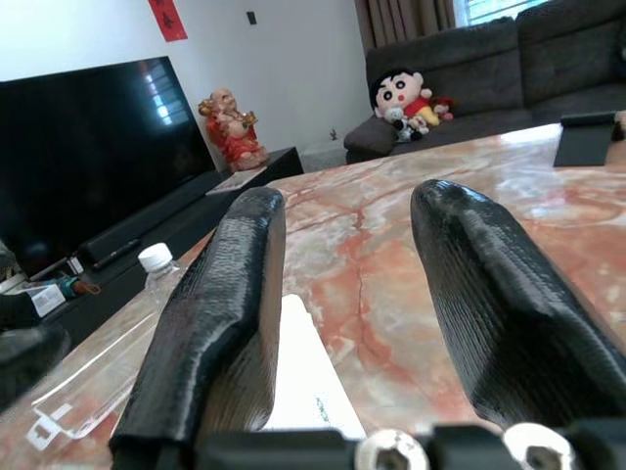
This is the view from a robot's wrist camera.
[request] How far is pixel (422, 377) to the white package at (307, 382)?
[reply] 9.4 centimetres.
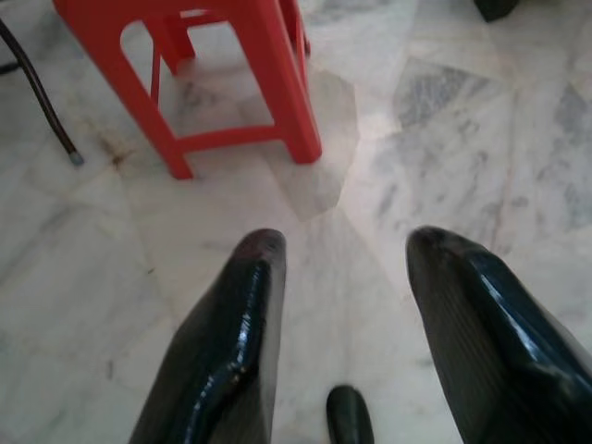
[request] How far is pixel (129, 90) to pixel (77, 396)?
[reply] 64.7 centimetres.
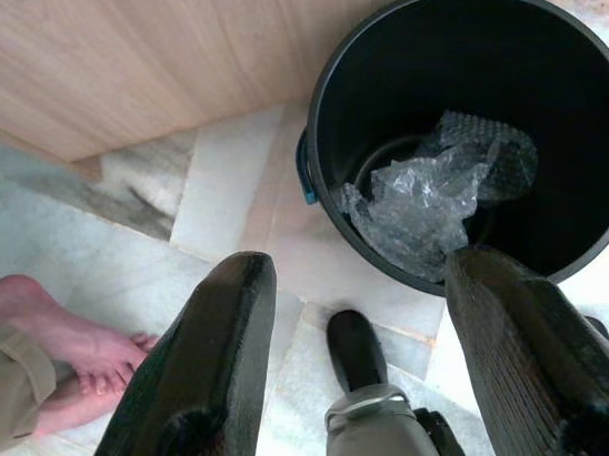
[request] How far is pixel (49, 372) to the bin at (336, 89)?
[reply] 43.9 centimetres.
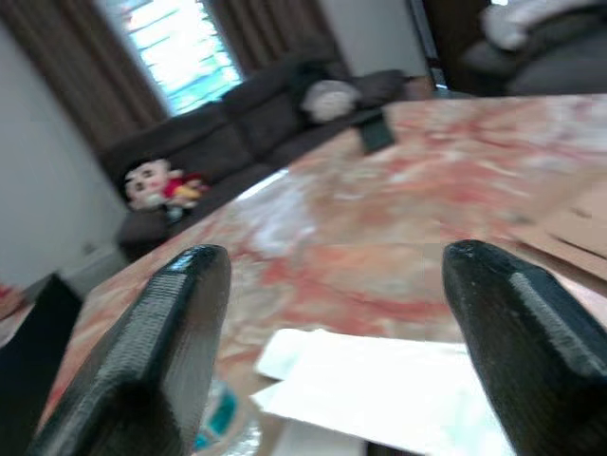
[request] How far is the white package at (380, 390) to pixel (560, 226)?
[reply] 22.9 centimetres.
